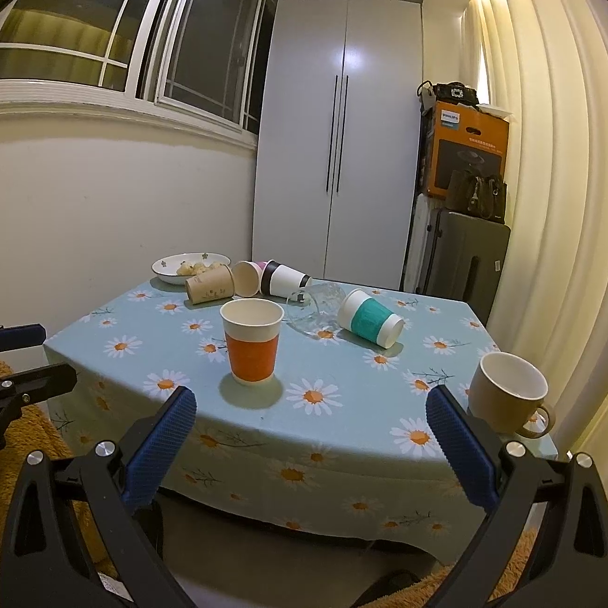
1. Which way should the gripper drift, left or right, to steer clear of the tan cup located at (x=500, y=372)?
left
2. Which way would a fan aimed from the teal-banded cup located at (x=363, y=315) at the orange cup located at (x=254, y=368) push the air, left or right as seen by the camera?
left
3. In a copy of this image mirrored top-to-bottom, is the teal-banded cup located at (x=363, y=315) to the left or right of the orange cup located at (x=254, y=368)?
right
